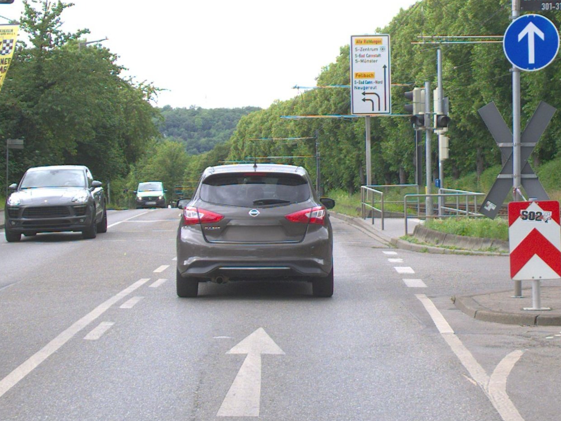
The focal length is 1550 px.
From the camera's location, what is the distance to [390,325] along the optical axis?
14713mm

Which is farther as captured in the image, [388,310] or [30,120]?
[30,120]

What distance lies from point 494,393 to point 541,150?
214 feet

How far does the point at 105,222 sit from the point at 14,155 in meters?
36.1

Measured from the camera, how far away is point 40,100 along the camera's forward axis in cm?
6941

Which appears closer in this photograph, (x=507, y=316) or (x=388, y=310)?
(x=507, y=316)

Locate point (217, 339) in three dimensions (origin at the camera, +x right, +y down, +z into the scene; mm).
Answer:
(-544, 1101, 13402)

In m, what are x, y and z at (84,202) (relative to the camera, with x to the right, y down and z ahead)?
(-4.27, -0.18, 33.86)

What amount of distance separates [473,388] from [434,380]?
1.62ft

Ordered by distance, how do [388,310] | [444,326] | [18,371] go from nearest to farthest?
[18,371]
[444,326]
[388,310]

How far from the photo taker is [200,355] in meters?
12.4

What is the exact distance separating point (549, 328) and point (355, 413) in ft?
17.2

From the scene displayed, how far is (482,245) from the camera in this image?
28.4 m

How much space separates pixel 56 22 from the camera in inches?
2826

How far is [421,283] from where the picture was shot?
1975cm

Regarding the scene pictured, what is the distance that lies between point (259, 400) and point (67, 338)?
3.73m

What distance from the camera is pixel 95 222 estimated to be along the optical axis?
34045 mm

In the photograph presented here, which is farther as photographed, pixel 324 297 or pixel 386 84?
pixel 386 84

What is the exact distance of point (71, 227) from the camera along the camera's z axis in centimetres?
3391

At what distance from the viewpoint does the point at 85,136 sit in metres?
74.7

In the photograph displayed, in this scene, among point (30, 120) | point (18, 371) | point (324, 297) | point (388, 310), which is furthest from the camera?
point (30, 120)

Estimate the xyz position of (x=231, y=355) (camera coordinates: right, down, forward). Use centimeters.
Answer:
(-38, 113, 1217)

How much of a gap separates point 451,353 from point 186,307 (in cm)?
462
